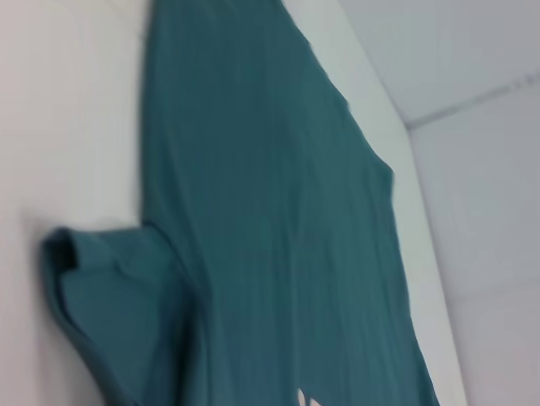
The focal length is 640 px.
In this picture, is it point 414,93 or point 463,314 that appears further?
point 414,93

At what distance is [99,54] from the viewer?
0.345 metres

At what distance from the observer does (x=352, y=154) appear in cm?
78.6

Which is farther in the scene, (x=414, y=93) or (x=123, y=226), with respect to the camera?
(x=414, y=93)

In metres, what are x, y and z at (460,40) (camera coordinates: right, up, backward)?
(0.328, 0.280, -1.114)

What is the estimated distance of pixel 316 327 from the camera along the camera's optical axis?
49.0 cm

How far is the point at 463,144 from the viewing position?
1.187m

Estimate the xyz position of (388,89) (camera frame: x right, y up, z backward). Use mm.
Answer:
(220, 211, -1193)

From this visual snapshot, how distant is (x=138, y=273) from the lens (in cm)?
30.4

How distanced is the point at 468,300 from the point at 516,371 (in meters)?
0.135

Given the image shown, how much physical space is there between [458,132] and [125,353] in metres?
1.034

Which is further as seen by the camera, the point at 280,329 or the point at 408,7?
the point at 408,7

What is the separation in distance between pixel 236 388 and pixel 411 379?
1.271 ft

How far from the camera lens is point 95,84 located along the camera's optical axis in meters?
0.332

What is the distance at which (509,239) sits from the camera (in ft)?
3.454

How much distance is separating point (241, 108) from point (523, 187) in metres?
0.738

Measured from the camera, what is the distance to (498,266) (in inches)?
40.82
